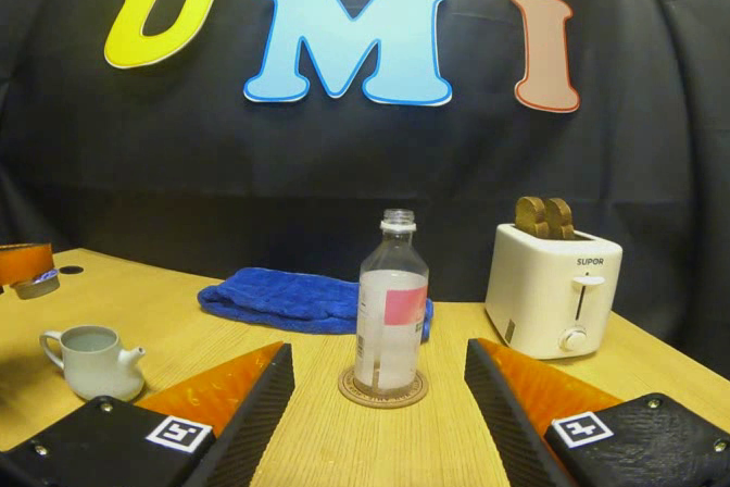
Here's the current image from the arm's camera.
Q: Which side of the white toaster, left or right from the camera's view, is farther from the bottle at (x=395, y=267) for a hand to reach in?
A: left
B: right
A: B: right
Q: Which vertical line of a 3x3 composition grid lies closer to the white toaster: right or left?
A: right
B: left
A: A: right
